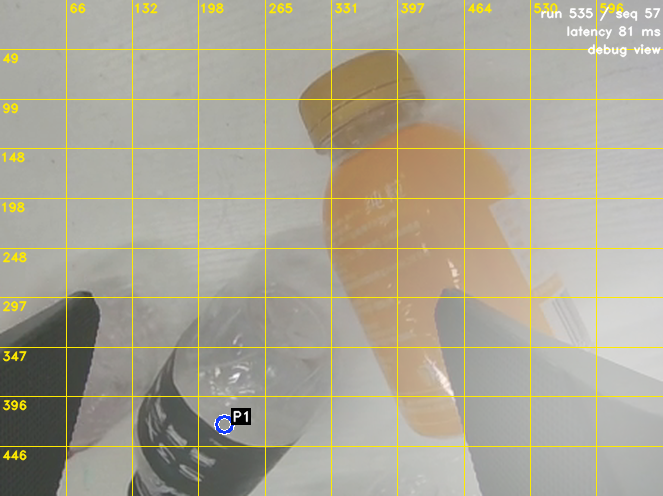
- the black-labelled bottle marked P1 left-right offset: 0.6 inches to the left
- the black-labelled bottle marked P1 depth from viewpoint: 8.1 inches
